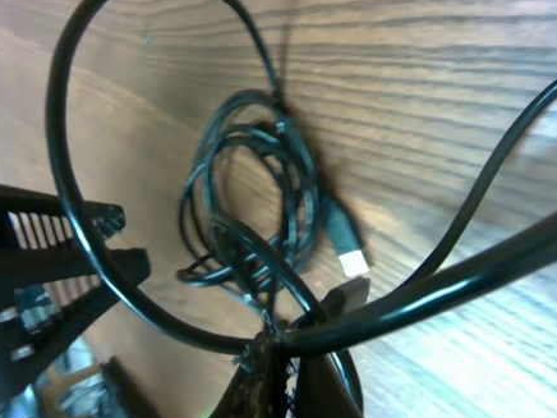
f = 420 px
**how far away is point (309,50) from the camera in this shot
a. 5.4 inches b. 8.3 inches**
b

**I need to know: is the flat plug seen at (344,251) over 20 inches from the camera?
a. No b. Yes**
a

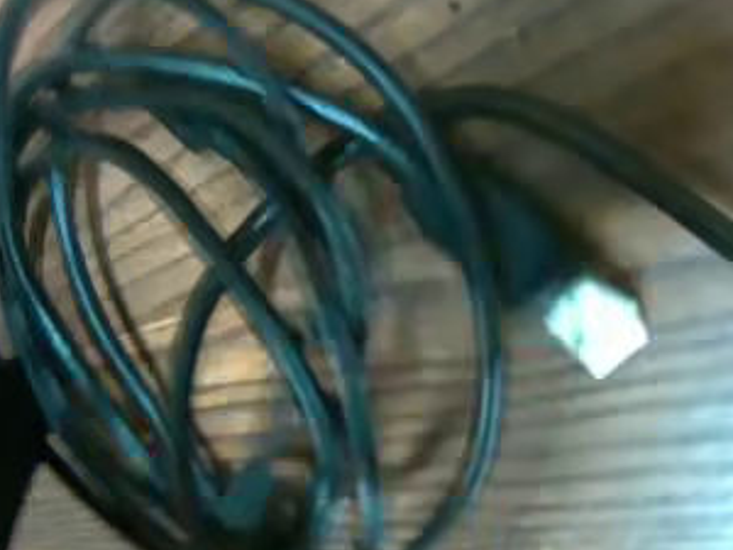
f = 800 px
**how far away is point (191,365) from the camera in this shot
a. 10.5 inches b. 16.3 inches c. 25.4 inches d. 6.7 inches**
d

**I need to know: is point (106,299) over 3.2 inches from the camera?
a. No b. Yes**
b

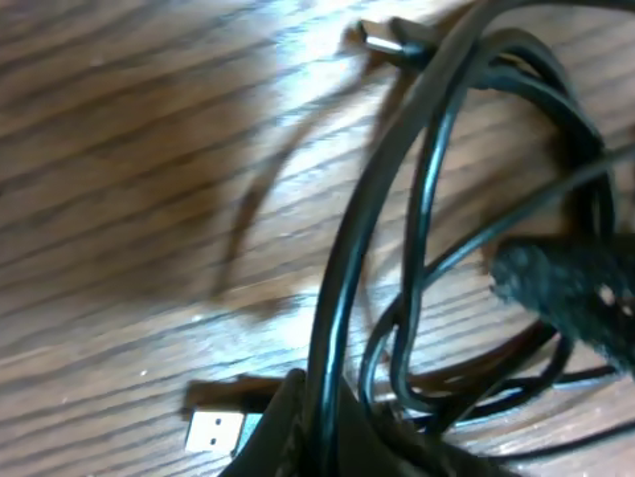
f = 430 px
**how far away is the flat silver plug seen at (217,428) from the camera in this shot
a. 4.6 inches b. 10.1 inches**
a

**I need to know: is point (343,64) over 6.3 inches from the camera?
a. Yes b. No**
b

